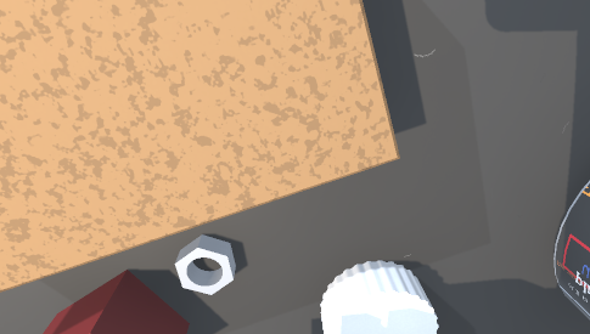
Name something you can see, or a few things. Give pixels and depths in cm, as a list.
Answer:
- cap [378,315]: 12.6 cm
- box [89,92]: 8.8 cm
- nut [206,277]: 13.5 cm

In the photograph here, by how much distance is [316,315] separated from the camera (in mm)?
148

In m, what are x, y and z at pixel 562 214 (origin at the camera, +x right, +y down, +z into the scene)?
(0.101, 0.017, 0.137)

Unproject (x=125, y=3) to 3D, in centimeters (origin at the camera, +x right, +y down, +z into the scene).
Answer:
(-3.0, -2.9, 8.3)

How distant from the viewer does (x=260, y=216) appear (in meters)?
0.133

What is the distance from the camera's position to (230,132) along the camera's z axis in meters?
0.091

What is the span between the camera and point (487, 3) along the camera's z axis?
112 mm

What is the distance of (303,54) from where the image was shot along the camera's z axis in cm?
8.6

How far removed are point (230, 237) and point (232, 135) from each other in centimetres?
5.3

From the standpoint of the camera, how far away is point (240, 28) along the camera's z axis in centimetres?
8.4

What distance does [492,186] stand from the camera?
0.132 m

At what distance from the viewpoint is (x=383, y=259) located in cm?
14.0
